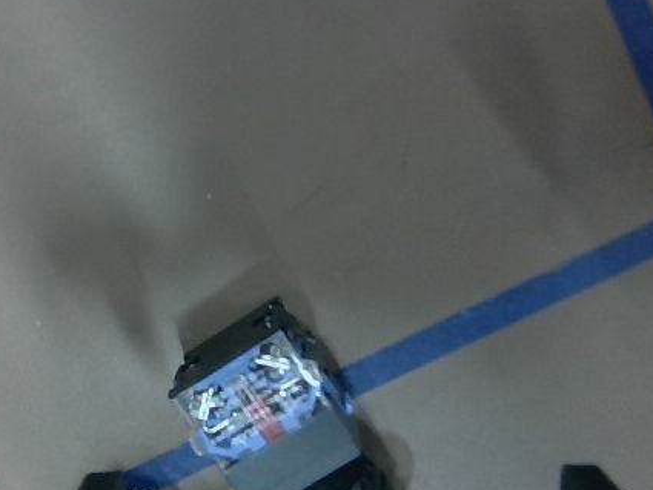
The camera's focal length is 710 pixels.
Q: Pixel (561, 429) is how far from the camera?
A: 21.5 cm
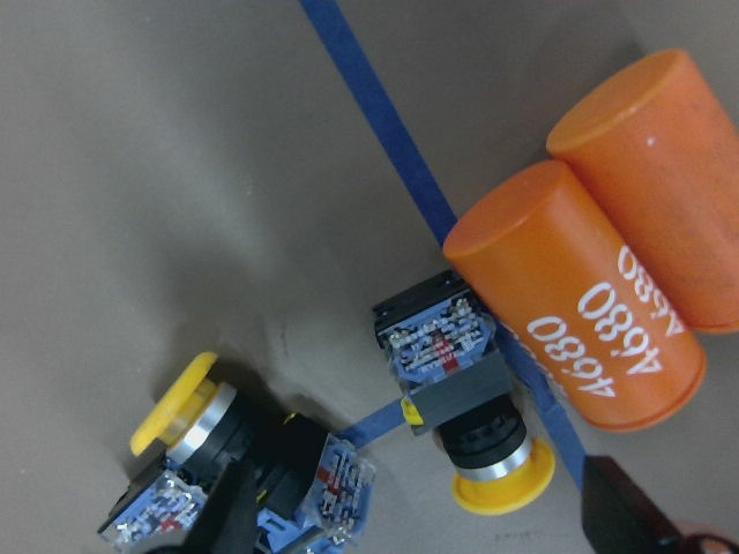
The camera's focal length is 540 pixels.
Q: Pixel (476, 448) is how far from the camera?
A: 18.1 cm
